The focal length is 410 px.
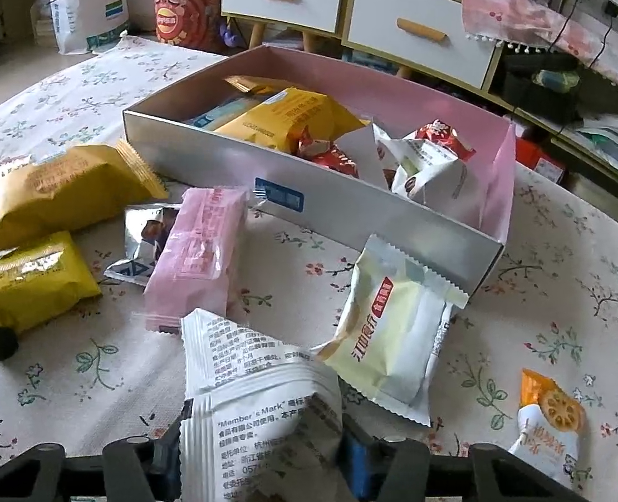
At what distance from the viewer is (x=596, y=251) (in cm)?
30.2

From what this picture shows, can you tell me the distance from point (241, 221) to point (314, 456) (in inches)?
5.48

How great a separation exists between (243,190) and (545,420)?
200 mm

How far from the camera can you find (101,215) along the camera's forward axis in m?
0.23

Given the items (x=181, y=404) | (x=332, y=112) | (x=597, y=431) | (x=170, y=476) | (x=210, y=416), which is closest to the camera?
(x=170, y=476)

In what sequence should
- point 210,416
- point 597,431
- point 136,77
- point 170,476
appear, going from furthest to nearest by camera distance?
point 136,77
point 597,431
point 210,416
point 170,476

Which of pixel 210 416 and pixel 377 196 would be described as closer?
pixel 210 416

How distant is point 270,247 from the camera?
23.2 centimetres

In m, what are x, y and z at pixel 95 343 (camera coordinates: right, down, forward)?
(-0.102, 0.042, 0.177)

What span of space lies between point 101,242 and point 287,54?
26.5 centimetres

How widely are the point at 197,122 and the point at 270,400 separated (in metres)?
0.23

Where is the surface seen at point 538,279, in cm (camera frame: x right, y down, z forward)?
(16.1, 1.4, 25.8)

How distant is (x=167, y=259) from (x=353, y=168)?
0.400ft

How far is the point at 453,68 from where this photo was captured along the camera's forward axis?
908mm

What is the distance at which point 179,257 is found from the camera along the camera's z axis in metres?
0.19

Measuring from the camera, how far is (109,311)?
19.1 cm

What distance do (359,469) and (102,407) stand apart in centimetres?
12.0

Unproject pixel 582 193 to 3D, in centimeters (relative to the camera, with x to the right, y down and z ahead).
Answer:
(72.6, -18.3, 92.5)

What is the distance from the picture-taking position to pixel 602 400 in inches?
7.66

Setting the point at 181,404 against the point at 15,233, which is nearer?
the point at 181,404

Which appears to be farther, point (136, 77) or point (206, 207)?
point (136, 77)

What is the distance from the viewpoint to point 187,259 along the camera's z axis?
18.6 centimetres

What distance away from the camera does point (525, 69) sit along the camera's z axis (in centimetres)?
80.5
